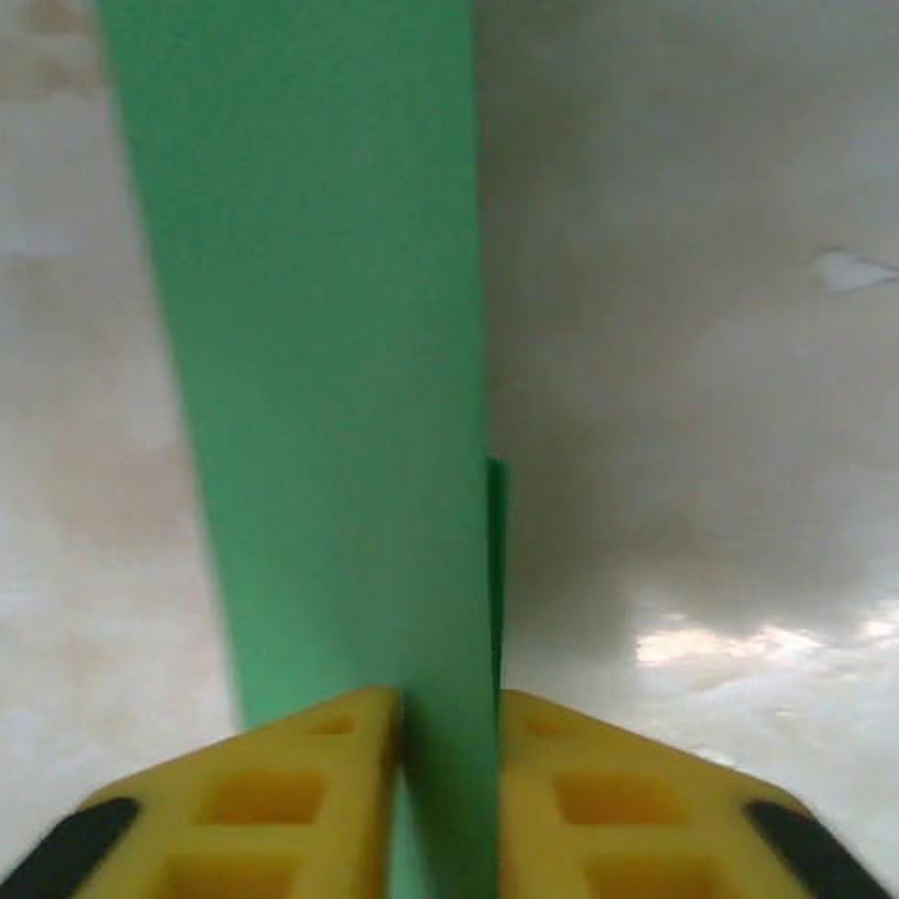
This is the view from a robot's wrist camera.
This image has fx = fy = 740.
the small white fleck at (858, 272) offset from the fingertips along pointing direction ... 3.3 cm
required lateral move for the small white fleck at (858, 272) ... right
